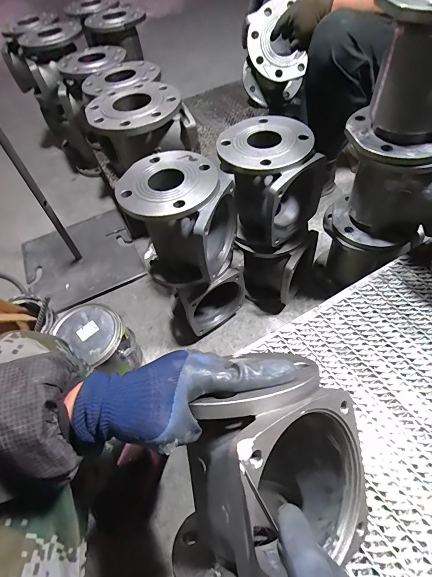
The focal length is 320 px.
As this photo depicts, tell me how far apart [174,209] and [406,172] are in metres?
0.383

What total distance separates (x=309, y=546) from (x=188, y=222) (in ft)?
1.473

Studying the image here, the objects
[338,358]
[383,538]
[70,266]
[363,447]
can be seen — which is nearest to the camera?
[383,538]

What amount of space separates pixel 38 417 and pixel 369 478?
437 mm

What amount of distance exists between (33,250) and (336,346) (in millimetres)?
946

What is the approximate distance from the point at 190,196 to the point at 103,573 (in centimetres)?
65.7

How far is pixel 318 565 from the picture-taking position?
0.180 metres

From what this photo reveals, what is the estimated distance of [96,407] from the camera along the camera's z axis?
0.263m

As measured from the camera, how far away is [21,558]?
0.956 ft

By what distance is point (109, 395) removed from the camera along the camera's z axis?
0.269 metres

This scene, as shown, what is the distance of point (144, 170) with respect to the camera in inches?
23.04

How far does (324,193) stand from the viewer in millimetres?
1076

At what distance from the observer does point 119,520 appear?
24.02 inches

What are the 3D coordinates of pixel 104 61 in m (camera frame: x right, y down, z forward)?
(-0.283, -0.572, 0.820)

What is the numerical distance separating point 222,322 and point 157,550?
0.474 meters

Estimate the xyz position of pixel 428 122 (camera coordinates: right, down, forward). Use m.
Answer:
(0.314, -0.245, 0.479)

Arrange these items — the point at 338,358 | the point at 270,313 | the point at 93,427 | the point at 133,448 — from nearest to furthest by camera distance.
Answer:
the point at 93,427
the point at 338,358
the point at 133,448
the point at 270,313

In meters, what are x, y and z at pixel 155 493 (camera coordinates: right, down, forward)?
(-0.120, 0.403, 0.639)

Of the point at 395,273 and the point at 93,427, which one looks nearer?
the point at 93,427

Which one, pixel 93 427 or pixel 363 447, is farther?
pixel 363 447

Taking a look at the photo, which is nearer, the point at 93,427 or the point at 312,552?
the point at 312,552

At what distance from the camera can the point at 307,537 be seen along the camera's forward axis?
0.195 metres

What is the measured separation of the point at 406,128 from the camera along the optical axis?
0.493 metres
